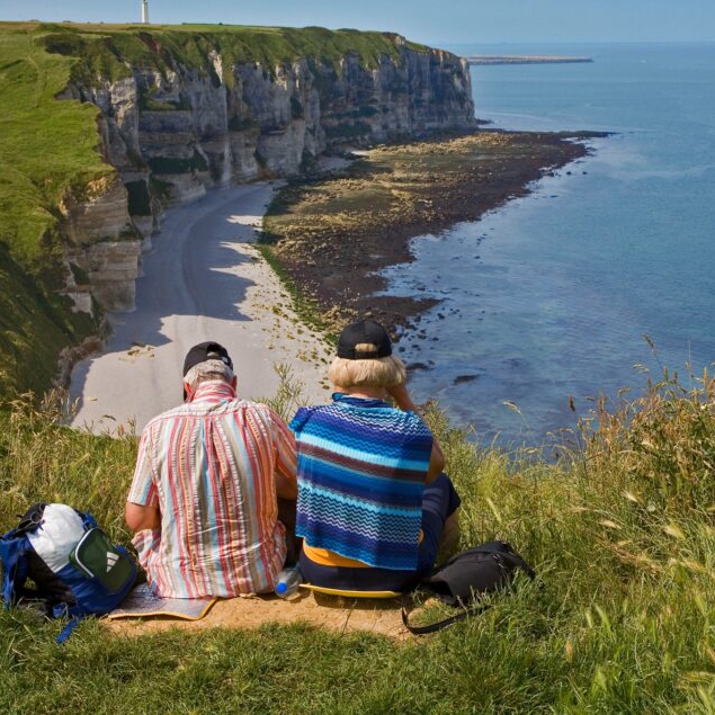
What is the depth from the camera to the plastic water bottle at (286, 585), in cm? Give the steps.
Opposite edges: (288, 567), (288, 600)
Physical span across the view ≈ 20.7 cm
Span in the image = 600 - 567 = 33 px
Focal length ≈ 920 px
Distance = focal length × physical span / span in the image = 920 × 20.7 / 33 = 577.1 cm
